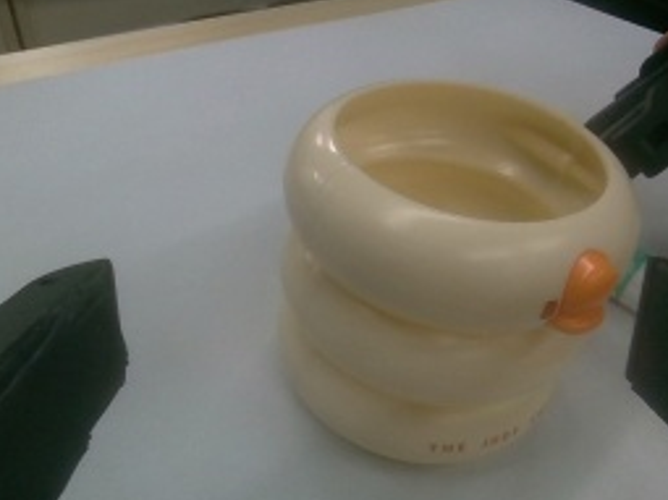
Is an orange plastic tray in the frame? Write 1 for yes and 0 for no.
0
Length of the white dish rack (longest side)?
not in this picture
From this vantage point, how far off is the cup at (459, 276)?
13.4 centimeters
